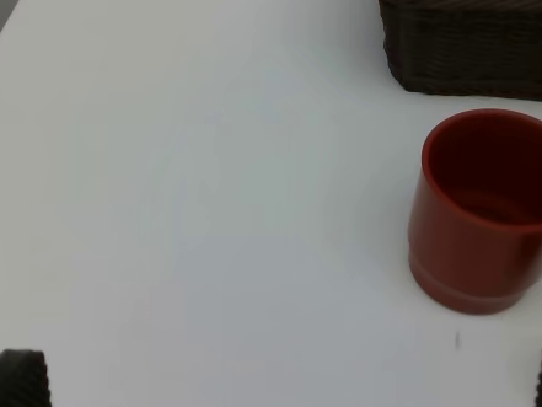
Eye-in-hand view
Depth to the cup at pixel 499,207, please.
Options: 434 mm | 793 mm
434 mm

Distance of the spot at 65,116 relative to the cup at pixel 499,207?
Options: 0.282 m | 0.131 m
0.282 m

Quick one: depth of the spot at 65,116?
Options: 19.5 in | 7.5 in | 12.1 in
19.5 in

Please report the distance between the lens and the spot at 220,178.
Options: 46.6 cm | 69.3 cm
46.6 cm

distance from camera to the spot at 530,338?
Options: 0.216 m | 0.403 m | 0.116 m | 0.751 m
0.403 m

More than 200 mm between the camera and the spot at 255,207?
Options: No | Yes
Yes

